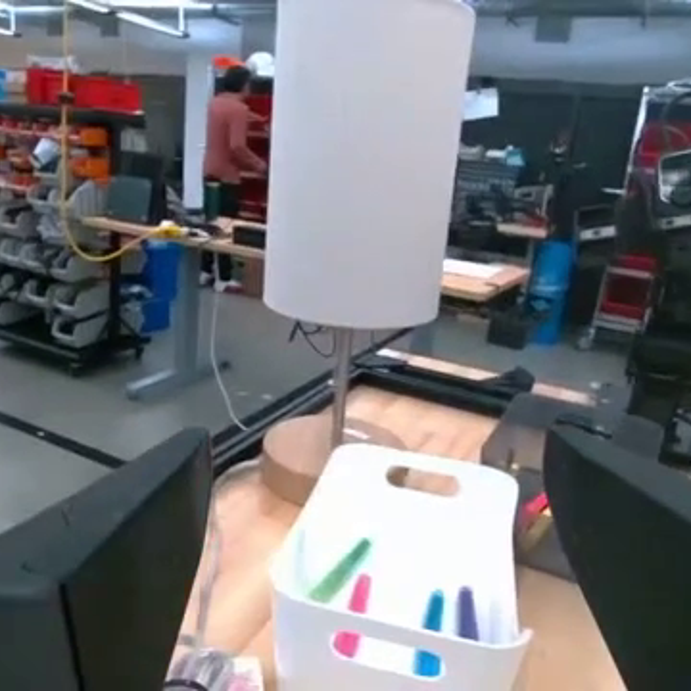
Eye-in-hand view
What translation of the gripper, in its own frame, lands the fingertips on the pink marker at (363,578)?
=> 1.5 cm to the right, 25.1 cm down and 26.8 cm forward.
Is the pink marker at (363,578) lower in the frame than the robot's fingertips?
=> Yep.
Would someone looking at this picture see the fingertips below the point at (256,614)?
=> Nope.
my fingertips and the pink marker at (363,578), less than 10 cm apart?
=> Nope.
